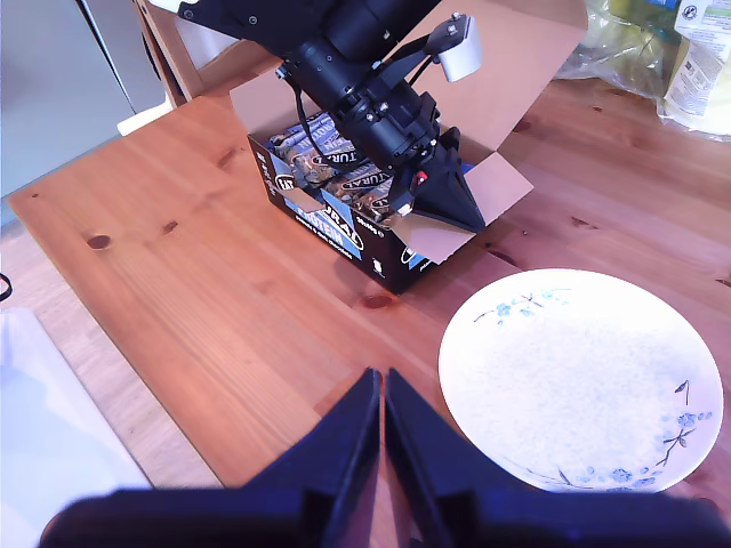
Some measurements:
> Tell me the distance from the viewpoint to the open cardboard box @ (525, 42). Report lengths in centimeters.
49.7 centimeters
